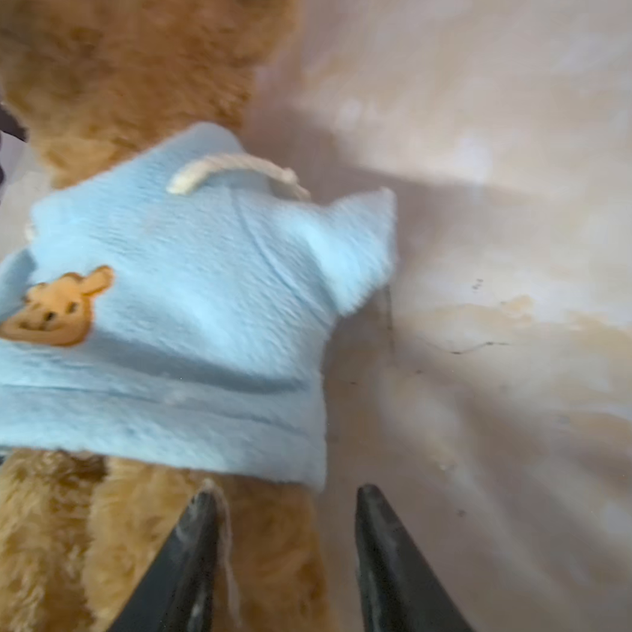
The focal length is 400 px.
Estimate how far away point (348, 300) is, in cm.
11.3
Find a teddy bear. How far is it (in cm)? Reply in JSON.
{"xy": [142, 335], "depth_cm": 11.1}
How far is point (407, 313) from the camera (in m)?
0.146
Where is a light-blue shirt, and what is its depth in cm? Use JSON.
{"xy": [186, 382], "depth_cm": 10.2}
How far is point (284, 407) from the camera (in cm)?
10.6
